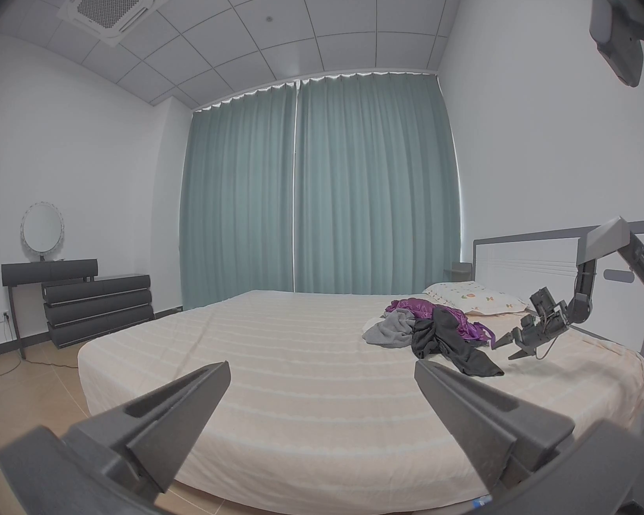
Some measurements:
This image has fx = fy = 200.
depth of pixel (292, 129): 207 centimetres
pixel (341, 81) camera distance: 195 centimetres
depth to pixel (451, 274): 177 centimetres
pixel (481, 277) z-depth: 133 centimetres
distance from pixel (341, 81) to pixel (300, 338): 270 centimetres
